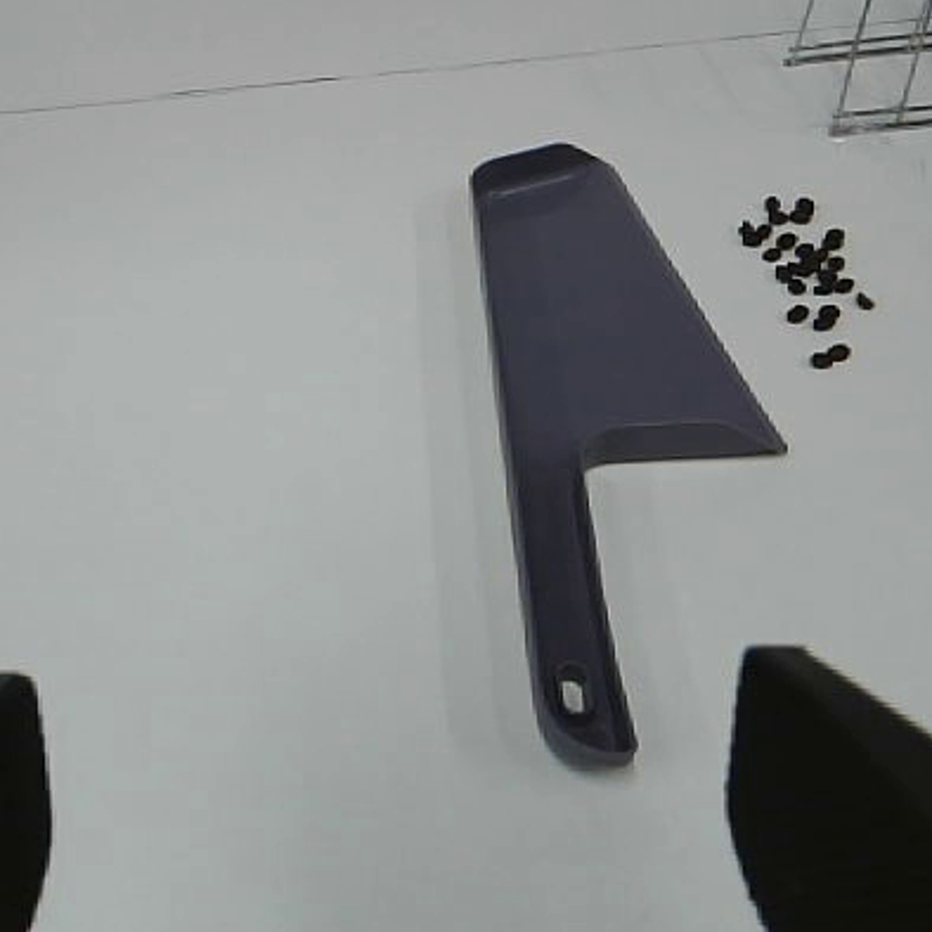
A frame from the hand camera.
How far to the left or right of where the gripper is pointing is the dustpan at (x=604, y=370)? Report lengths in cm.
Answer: My estimate is 10.0 centimetres to the right.
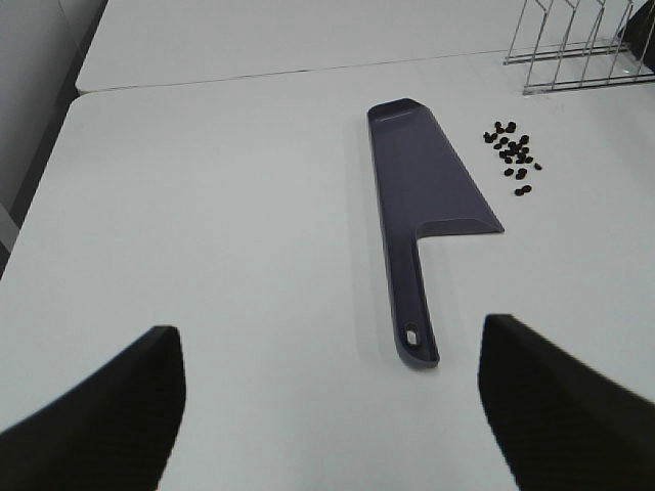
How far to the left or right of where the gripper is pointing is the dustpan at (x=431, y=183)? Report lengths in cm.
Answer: My estimate is 10.9 centimetres to the right.
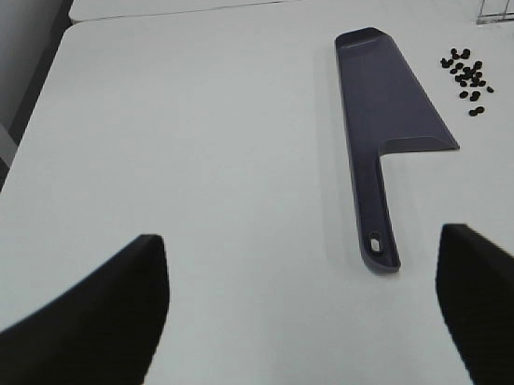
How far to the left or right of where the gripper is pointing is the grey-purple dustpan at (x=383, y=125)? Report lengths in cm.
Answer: My estimate is 9.5 centimetres to the right.
